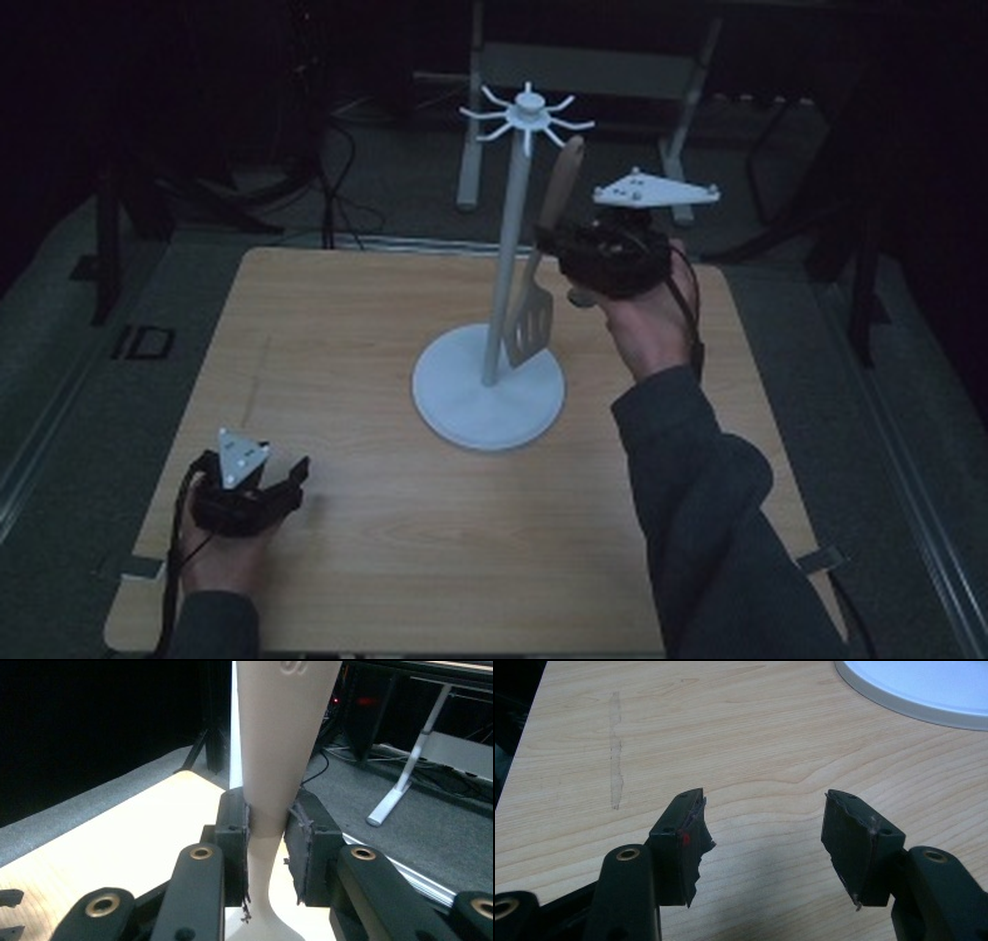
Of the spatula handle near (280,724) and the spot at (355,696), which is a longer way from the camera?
spot at (355,696)
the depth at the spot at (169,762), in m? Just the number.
1.78
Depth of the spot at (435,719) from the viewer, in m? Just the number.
1.24
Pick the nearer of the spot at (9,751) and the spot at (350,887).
spot at (350,887)
